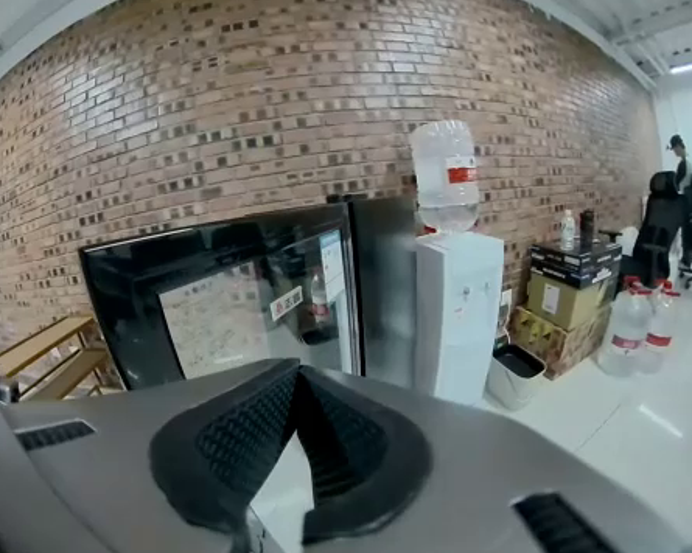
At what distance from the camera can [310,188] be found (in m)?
0.940

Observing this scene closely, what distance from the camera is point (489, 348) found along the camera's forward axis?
103.2 centimetres

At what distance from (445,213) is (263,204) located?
746 millimetres

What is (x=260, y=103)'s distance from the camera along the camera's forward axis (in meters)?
0.779

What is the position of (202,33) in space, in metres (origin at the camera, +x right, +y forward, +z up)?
(-0.606, 0.591, 1.101)

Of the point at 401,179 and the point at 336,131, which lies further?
the point at 401,179

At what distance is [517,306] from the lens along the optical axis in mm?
1442

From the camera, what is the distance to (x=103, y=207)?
71.8cm

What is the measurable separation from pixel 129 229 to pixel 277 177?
749mm

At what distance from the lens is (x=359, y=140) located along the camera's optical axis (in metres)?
0.926

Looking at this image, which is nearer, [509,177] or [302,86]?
[302,86]

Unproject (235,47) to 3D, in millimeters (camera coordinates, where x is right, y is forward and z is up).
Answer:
(-447, 662, 1005)

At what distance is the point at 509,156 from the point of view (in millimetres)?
1132

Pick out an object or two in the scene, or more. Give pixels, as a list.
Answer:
- water dispenser (456, 306)

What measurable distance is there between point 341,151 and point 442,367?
3.345 feet

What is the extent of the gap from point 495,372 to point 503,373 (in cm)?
4.5

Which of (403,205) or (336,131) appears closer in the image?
(403,205)

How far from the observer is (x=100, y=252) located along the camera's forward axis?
0.094 meters
